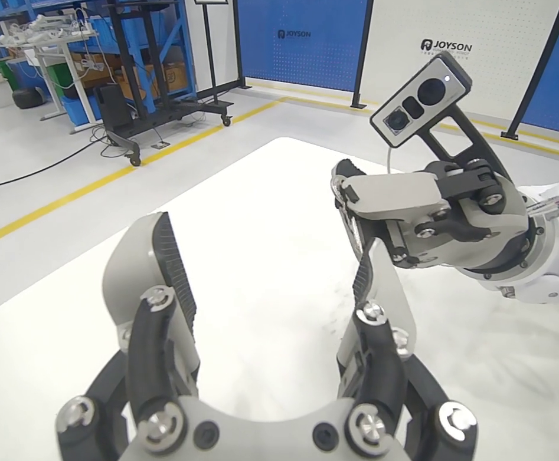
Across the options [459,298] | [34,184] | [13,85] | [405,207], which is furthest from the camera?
[13,85]

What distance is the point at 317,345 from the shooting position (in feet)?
0.97

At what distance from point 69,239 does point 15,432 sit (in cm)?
151.1

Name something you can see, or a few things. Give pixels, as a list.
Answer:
- key [338, 190]

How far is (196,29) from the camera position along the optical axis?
2806mm

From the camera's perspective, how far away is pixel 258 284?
35.4 centimetres

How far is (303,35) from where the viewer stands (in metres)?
2.90

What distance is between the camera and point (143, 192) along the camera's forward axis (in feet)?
5.81

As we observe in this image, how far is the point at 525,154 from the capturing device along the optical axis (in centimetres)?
224.6

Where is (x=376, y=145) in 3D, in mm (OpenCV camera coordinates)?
(788, -689, 2345)

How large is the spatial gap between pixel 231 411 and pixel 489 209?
0.26 meters

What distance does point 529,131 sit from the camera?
8.218ft

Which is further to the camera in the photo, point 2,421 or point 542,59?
point 542,59

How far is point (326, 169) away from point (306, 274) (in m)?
0.29

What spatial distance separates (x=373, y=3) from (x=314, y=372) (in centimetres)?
318.1

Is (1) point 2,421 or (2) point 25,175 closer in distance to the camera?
(1) point 2,421

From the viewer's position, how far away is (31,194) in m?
1.74

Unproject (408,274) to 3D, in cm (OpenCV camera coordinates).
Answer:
(17.1, 5.8, 37.6)
